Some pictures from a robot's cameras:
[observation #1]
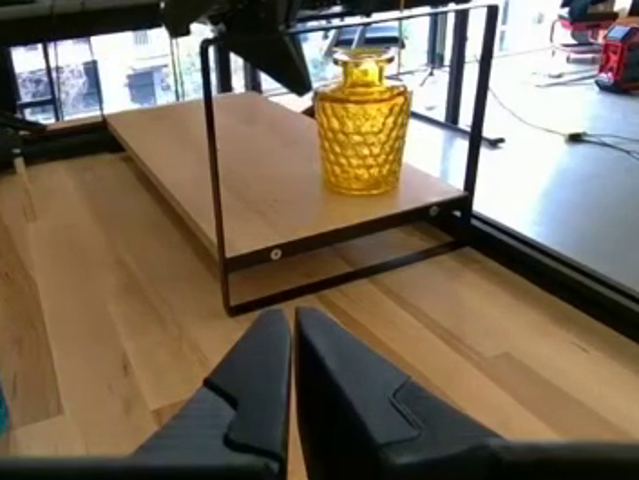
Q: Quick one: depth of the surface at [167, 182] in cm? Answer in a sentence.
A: The photo places the surface at [167, 182] at a depth of 49.2 centimeters.
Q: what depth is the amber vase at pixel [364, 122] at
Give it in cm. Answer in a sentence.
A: In this image, the depth of the amber vase at pixel [364, 122] is roughly 44.1 centimeters.
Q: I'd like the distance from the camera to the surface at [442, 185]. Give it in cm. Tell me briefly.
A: The scene depth at the surface at [442, 185] is 47.1 centimeters.
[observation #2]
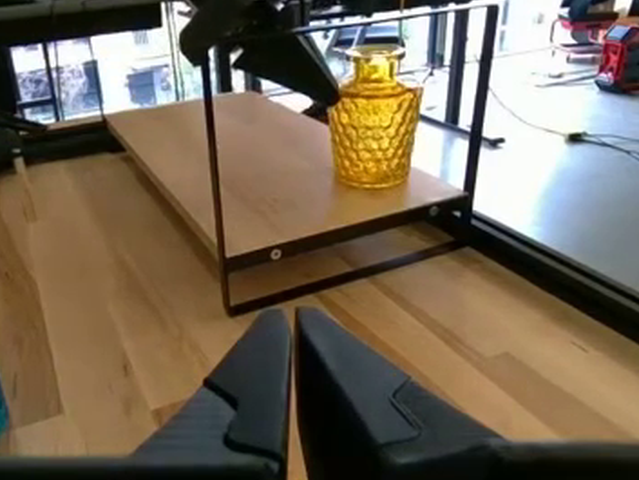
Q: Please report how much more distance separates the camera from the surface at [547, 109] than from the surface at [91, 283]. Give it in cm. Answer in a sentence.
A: The depth gap between the surface at [91, 283] and the farther surface at [547, 109] is 335.5 centimeters.
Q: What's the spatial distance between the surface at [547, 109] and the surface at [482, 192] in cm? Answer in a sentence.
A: The segment joining the surface at [547, 109] and the surface at [482, 192] has a length of 135.1 centimeters.
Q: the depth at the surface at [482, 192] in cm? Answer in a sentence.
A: In camera coordinates, the surface at [482, 192] has a depth of 275.5 centimeters.
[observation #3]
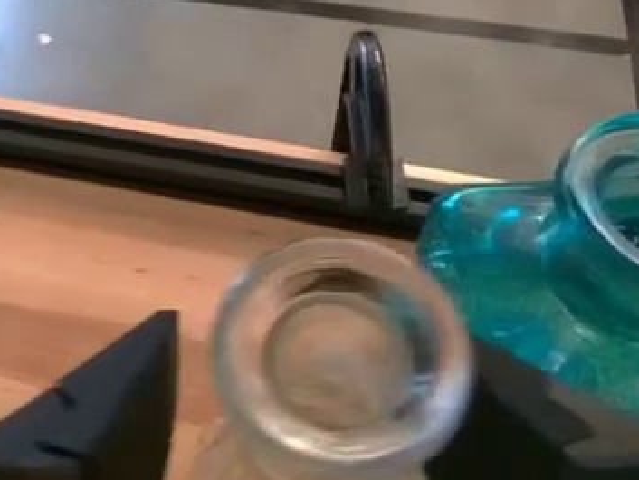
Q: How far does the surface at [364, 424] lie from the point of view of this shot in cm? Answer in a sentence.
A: From where the picture was taken, the surface at [364, 424] is about 7.4 centimeters away.
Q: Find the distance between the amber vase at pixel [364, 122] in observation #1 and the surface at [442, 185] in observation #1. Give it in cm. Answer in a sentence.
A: Taking depth into account, the amber vase at pixel [364, 122] in observation #1 and the surface at [442, 185] in observation #1 are 8.2 centimeters apart.
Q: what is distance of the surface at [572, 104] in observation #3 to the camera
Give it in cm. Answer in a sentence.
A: The photo places the surface at [572, 104] in observation #3 at a depth of 158.3 centimeters.
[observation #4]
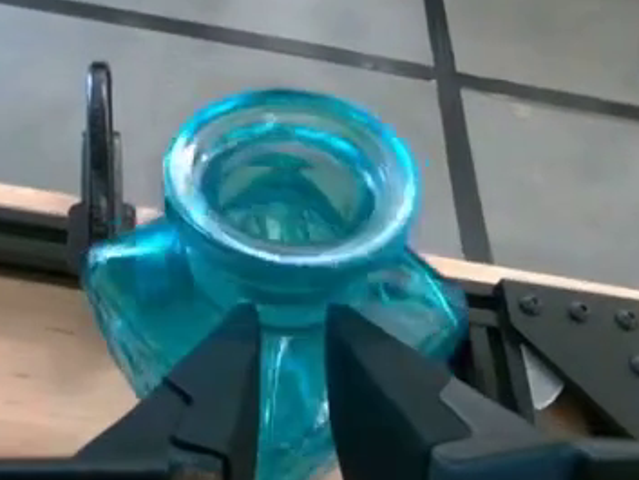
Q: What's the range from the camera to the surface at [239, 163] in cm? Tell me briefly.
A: The surface at [239, 163] sits 11.6 centimeters from the camera.
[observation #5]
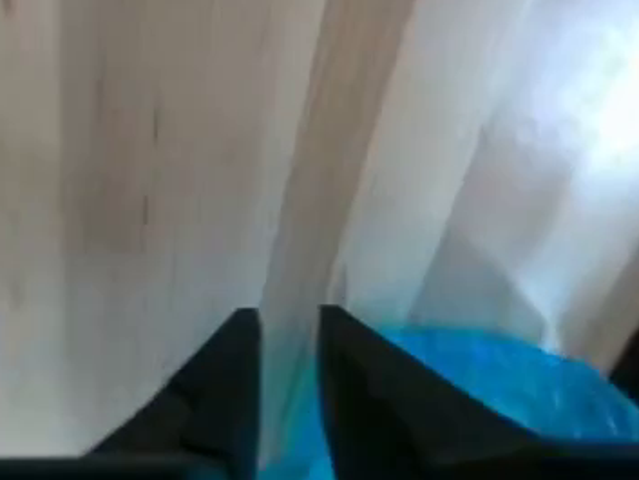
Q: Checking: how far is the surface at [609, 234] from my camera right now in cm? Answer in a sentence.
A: The surface at [609, 234] has a depth from the camera of 17.5 centimeters.
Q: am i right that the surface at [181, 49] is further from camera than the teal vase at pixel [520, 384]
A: No
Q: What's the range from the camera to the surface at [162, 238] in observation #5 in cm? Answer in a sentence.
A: The estimated depth of the surface at [162, 238] in observation #5 from the camera is 11.2 centimeters.
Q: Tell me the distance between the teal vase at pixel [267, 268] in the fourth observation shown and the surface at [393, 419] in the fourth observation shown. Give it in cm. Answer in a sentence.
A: Measured point to point, the teal vase at pixel [267, 268] in the fourth observation shown and the surface at [393, 419] in the fourth observation shown are 3.9 centimeters apart.
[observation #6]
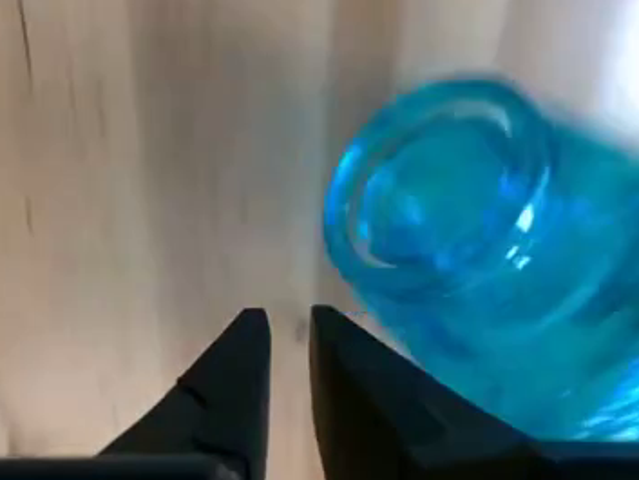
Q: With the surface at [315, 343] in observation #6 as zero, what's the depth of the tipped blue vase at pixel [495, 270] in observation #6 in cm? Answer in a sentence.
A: Subtracting the depth of the surface at [315, 343] in observation #6 from that of the tipped blue vase at pixel [495, 270] in observation #6 gives 7.4 centimeters.
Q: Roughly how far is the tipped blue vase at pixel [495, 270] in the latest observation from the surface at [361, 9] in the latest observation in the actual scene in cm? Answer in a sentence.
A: Measured in 3D, the distance from the tipped blue vase at pixel [495, 270] in the latest observation to the surface at [361, 9] in the latest observation is 8.0 centimeters.
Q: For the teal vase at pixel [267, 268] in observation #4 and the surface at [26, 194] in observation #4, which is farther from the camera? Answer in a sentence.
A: Of the two, the teal vase at pixel [267, 268] in observation #4 and the surface at [26, 194] in observation #4, the farther is the surface at [26, 194] in observation #4.
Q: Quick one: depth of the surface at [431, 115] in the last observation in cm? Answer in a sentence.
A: The range from the camera to the surface at [431, 115] in the last observation is 15.0 centimeters.
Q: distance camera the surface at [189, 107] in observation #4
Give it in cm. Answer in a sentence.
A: The distance from the camera to the surface at [189, 107] in observation #4 is 148.4 centimeters.
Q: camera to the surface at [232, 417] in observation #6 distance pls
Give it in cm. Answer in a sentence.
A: The surface at [232, 417] in observation #6 is at a depth of 6.4 centimeters.
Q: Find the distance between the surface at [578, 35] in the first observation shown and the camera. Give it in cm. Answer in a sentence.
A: The distance from the camera to the surface at [578, 35] in the first observation shown is 466.0 centimeters.
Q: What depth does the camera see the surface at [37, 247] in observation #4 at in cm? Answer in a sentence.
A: The distance from the camera to the surface at [37, 247] in observation #4 is 20.6 centimeters.
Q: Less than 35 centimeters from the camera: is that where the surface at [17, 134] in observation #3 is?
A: Yes
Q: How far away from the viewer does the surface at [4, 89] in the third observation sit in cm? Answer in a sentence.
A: Relative to the camera, the surface at [4, 89] in the third observation sits at a depth of 146.8 centimeters.
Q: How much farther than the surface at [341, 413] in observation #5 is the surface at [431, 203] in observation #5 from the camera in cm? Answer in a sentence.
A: Along the optical axis, the surface at [431, 203] in observation #5 lies beyond the surface at [341, 413] in observation #5 by 5.1 centimeters.
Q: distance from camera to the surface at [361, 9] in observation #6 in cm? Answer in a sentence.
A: Measured from the camera, the surface at [361, 9] in observation #6 is 13.2 centimeters away.
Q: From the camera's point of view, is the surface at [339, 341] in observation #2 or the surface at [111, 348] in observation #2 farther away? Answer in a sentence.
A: In terms of distance to the camera, between the surface at [111, 348] in observation #2 and the surface at [339, 341] in observation #2 the larger belongs to the surface at [111, 348] in observation #2.
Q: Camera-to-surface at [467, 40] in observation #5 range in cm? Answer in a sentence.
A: The camera is separated from the surface at [467, 40] in observation #5 by 11.7 centimeters.
